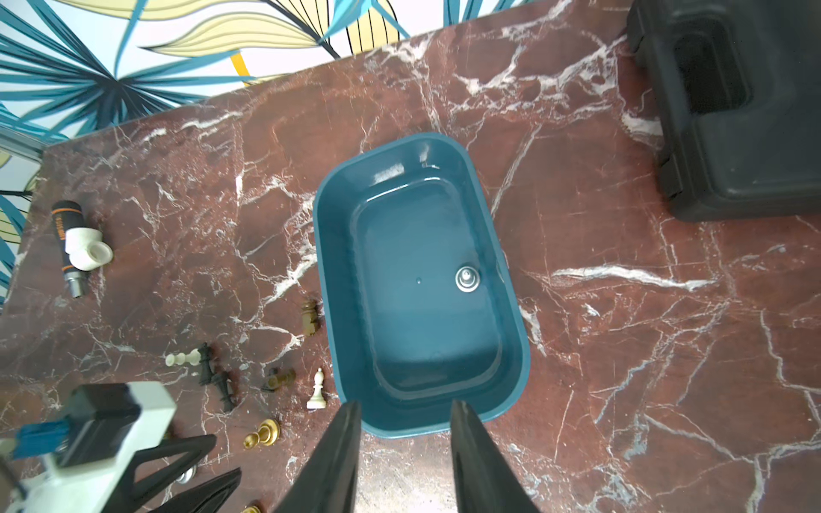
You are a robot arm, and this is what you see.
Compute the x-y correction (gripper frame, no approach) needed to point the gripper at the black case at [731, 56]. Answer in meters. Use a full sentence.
It's 0.273 meters right and 0.117 meters up in the gripper's frame.
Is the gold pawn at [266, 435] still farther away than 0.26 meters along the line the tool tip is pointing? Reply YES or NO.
NO
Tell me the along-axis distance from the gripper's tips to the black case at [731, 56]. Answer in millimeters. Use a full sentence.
Along the gripper's pointing direction, the black case at [731, 56] lies ahead of the fingertips by 223 millimeters.
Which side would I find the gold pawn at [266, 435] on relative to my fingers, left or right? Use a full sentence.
Horizontally, the gold pawn at [266, 435] is offset from the gripper to the left.
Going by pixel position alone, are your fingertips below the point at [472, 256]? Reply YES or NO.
YES.
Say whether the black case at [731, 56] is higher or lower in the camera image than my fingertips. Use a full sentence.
In the camera image, the black case at [731, 56] appears higher than the fingertips.
